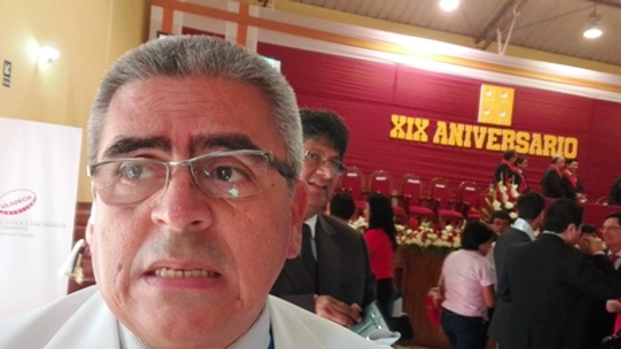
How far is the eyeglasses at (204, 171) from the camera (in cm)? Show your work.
Edges: (93, 184), (292, 171)
Actual size ~ 16.1 cm
Size in pixels = sqrt((292 - 93)**2 + (184 - 171)**2) = 199 px
Focal length ~ 610 px
Distance from the camera = focal length * actual size / size in pixels = 610 * 16.1 / 199 = 49.4 cm
